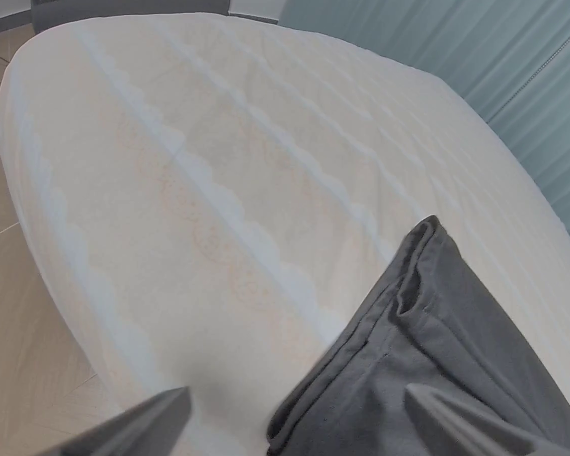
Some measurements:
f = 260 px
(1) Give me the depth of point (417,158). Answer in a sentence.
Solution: From the viewpoint of this photo, point (417,158) is 28.7 centimetres away.
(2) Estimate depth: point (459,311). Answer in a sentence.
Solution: The range from the camera to point (459,311) is 15.0 centimetres.
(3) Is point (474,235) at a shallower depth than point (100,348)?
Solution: No
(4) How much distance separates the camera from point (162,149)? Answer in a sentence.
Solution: The scene depth at point (162,149) is 14.7 centimetres.
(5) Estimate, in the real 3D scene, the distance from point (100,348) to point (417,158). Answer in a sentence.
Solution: Taking depth into account, point (100,348) and point (417,158) are 33.3 centimetres apart.
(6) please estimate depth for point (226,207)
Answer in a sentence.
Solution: The depth of point (226,207) is 14.0 centimetres.
